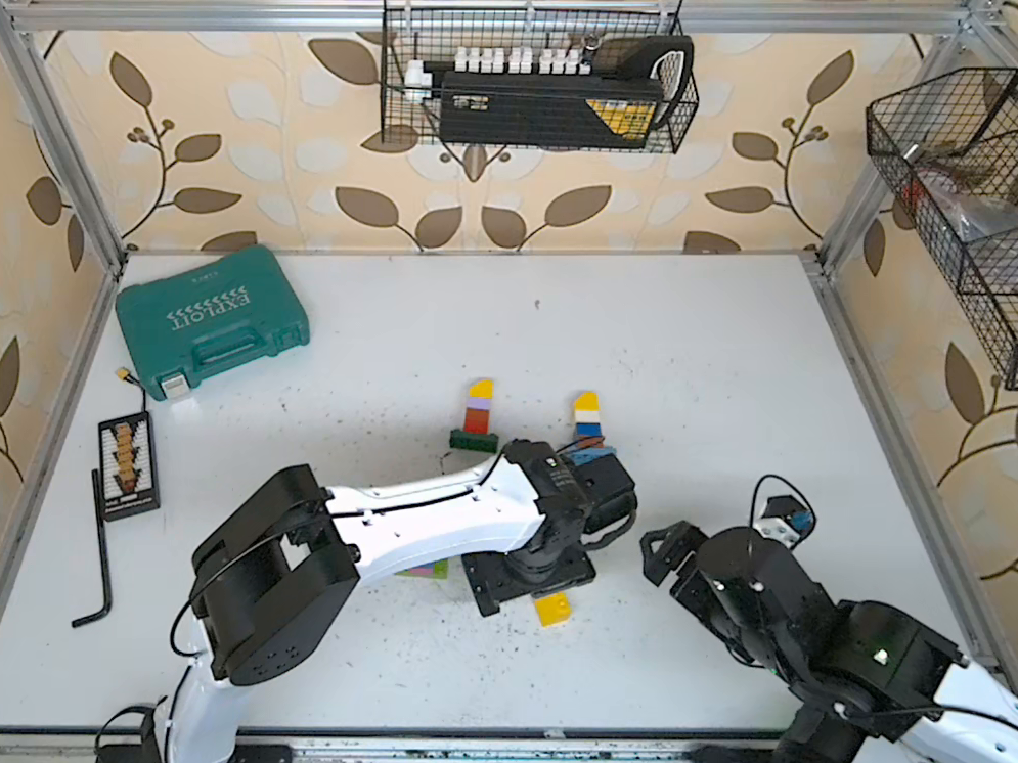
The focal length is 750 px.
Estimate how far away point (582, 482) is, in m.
0.680
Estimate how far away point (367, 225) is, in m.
1.222
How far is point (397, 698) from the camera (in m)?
0.818
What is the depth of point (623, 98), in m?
0.839
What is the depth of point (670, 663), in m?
0.848
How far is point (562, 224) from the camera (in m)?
1.209
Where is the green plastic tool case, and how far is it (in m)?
(181, 327), 1.071 m
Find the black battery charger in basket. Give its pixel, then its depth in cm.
(622, 92), 82.8 cm
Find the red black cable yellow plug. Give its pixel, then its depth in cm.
(122, 372), 107.7 cm
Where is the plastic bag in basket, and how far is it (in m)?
(973, 215), 0.742 m
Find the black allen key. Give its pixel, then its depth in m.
(96, 479), 0.959 m
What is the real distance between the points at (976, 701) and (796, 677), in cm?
11.0
